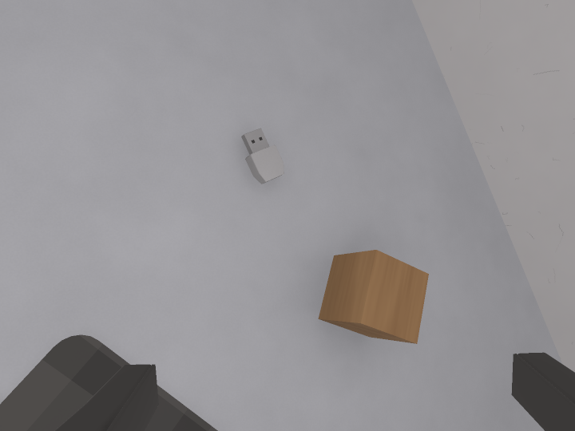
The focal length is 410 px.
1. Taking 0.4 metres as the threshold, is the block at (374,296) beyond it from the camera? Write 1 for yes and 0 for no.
0
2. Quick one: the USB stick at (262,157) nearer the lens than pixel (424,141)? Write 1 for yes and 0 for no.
1
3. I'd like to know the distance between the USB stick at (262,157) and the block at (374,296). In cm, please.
9.7 centimetres
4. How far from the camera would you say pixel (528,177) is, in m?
0.364 metres
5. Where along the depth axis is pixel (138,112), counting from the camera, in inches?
8.4 inches
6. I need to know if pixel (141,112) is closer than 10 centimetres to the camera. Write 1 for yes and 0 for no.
0
